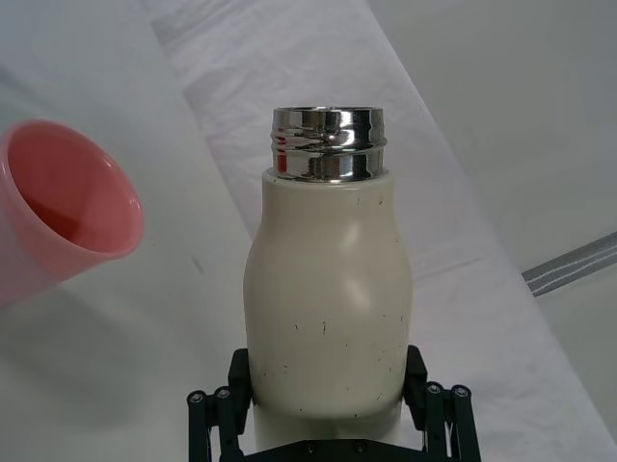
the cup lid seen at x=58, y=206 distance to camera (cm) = 19.2
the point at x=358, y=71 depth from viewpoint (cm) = 57.3
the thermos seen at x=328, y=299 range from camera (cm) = 12.1
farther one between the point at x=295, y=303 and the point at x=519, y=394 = point at x=519, y=394
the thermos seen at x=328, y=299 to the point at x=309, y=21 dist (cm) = 59.3
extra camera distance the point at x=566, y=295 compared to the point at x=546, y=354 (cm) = 20.5
